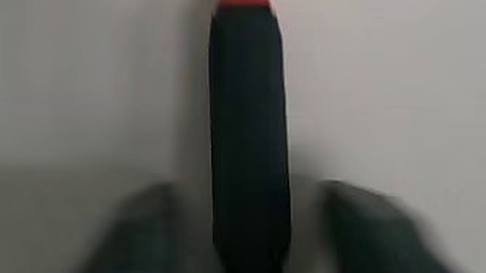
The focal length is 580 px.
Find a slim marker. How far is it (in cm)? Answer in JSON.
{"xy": [248, 135], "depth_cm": 9.4}
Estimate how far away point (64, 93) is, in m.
0.112
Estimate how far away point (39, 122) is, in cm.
11.1
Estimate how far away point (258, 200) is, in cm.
9.2
